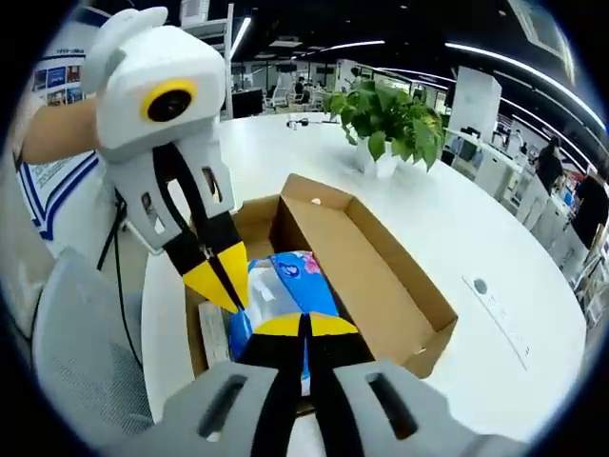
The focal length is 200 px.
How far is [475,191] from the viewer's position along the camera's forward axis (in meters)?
0.59

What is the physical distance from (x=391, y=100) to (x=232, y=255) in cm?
48.8

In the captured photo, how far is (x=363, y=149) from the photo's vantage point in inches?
21.57

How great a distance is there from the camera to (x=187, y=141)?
0.335 ft

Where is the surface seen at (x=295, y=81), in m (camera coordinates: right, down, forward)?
(-0.316, -4.447, 5.052)

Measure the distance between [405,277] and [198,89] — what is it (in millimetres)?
324

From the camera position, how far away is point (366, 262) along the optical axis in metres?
0.28

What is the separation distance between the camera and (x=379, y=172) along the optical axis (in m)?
0.58

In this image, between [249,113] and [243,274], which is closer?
[243,274]

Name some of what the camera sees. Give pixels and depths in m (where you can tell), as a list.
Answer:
- box [385, 276]: 0.270 m
- potted plant [385, 109]: 0.405 m
- round socket [479, 286]

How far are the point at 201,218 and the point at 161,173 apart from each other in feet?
0.13

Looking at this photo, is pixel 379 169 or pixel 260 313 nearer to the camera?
pixel 260 313

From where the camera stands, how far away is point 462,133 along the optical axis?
2391mm

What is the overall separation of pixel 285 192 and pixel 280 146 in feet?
1.75

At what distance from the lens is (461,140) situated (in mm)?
2961

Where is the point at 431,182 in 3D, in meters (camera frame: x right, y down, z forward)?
(0.447, -0.152, 0.602)

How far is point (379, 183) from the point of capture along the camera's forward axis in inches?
22.00

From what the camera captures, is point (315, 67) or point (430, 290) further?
point (315, 67)
